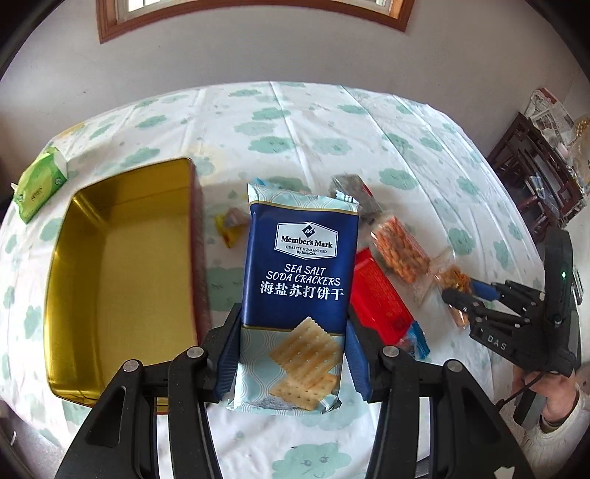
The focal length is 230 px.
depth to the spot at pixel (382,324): 19cm
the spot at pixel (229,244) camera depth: 22cm
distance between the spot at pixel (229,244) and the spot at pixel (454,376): 21cm
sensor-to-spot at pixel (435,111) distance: 51cm
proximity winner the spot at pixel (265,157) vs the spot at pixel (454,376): The spot at pixel (454,376)
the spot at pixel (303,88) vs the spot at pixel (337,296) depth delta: 33cm
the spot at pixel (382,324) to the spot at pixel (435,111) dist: 70cm
